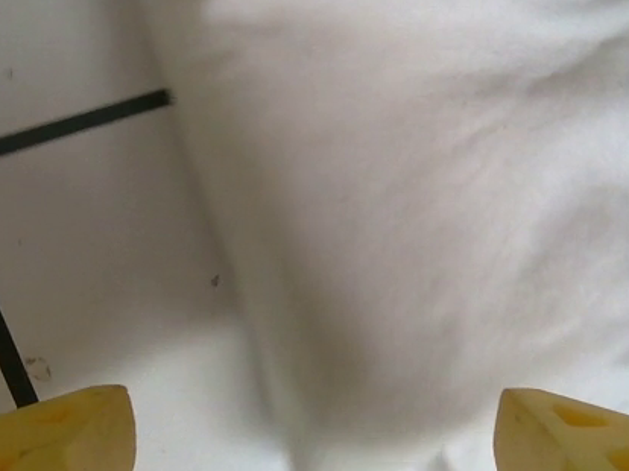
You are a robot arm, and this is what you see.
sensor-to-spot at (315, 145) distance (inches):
5.3
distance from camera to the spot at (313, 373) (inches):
5.2
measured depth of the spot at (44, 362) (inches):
4.7
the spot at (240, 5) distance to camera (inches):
5.1
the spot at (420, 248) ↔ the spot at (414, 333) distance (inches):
0.8
